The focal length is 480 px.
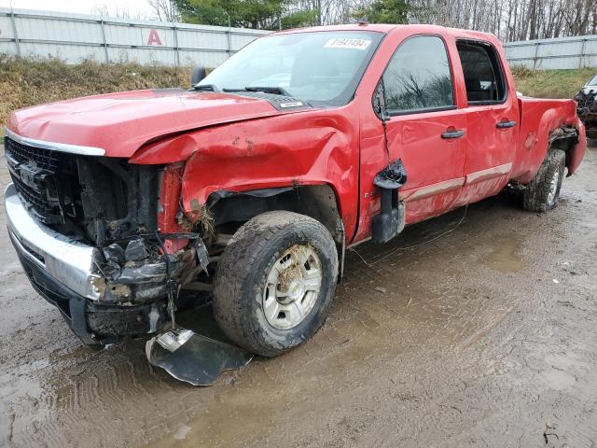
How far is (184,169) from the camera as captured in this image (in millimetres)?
2287

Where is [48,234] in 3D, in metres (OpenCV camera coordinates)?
(-1.31, 0.06, 2.51)

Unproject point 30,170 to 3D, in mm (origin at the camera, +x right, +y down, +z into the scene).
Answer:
(-1399, -280, 2500)

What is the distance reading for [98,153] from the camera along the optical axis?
6.92ft

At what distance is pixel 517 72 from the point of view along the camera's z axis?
24.7 meters

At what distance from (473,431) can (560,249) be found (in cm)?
308

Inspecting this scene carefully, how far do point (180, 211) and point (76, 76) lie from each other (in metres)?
17.3

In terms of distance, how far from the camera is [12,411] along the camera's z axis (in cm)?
246

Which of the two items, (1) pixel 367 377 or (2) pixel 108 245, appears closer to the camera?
(2) pixel 108 245

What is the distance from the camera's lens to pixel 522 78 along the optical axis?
952 inches

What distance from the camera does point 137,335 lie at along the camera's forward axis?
2.41m

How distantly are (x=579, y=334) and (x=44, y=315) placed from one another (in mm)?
3681

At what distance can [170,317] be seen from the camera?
245 centimetres

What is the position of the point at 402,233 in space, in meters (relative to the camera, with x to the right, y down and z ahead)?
(1.12, 0.11, 5.15)

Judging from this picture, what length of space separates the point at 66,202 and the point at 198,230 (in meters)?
0.68

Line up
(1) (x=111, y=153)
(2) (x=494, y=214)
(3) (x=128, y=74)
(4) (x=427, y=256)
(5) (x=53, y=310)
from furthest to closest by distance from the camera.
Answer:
(3) (x=128, y=74) > (2) (x=494, y=214) > (4) (x=427, y=256) > (5) (x=53, y=310) > (1) (x=111, y=153)

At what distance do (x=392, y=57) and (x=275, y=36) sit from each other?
1.18 m

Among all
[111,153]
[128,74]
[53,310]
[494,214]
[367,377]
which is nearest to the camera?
[111,153]

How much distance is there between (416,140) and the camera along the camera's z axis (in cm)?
351

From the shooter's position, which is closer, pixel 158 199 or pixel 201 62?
pixel 158 199

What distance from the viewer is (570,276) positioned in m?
4.10

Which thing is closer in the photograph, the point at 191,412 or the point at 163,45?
the point at 191,412

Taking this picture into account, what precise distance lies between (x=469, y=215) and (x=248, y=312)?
4089 mm
